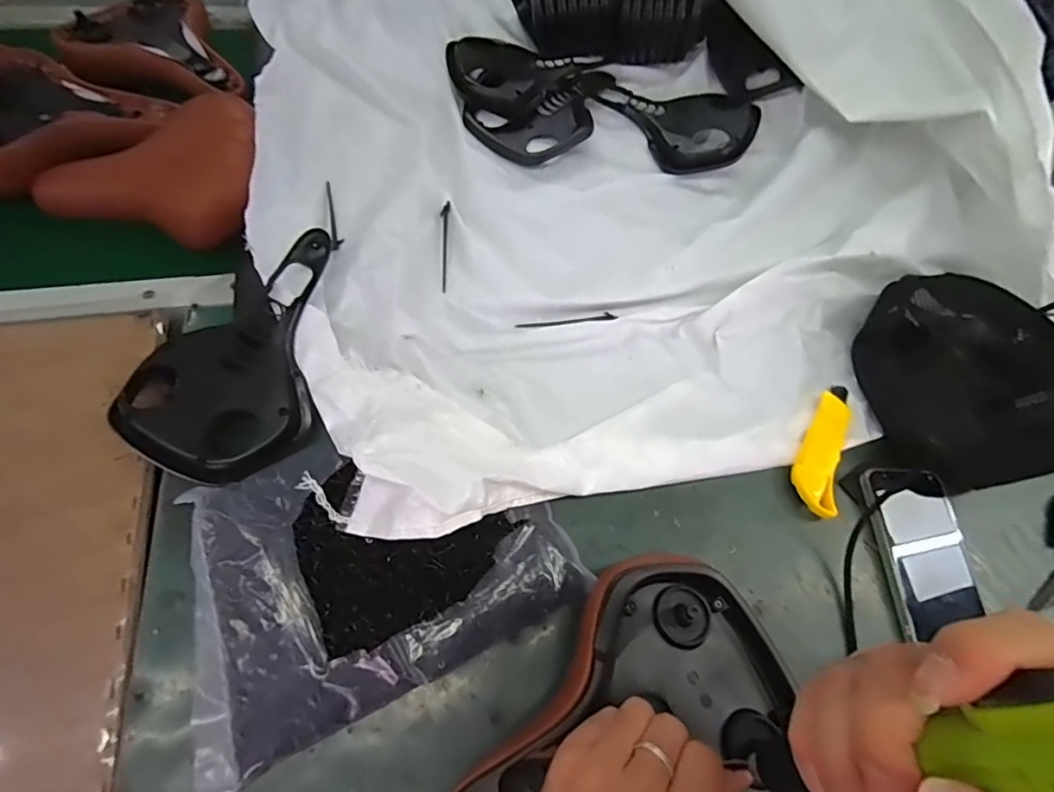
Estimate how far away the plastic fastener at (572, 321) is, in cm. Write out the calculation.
Edges: (518, 328), (616, 315)
Actual span across the line of sight: about 10.7 cm
Span in the image = sqrt((616 - 518)^2 + (328 - 315)^2) = 99 px
Focal length: about 500 px
Distance = focal length * actual span / span in the image = 500 * 10.7 / 99 = 54.0 cm
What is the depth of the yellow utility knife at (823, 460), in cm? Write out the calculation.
Edges: (835, 386), (817, 517)
Actual span across the line of sight: about 13.1 cm
Span in the image = sqrt((835 - 817)^2 + (517 - 386)^2) = 132 px
Distance = focal length * actual span / span in the image = 500 * 13.1 / 132 = 49.6 cm
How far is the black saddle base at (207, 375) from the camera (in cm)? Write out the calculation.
Edges: (131, 448), (337, 243)
Actual span across the line of sight: about 27.0 cm
Span in the image = sqrt((337 - 131)^2 + (448 - 243)^2) = 291 px
Distance = focal length * actual span / span in the image = 500 * 27.0 / 291 = 46.4 cm
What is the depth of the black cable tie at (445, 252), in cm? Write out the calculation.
Edges: (447, 200), (442, 292)
Actual span across the line of sight: about 10.1 cm
Span in the image = sqrt((447 - 442)^2 + (292 - 200)^2) = 92 px
Distance = focal length * actual span / span in the image = 500 * 10.1 / 92 = 54.9 cm
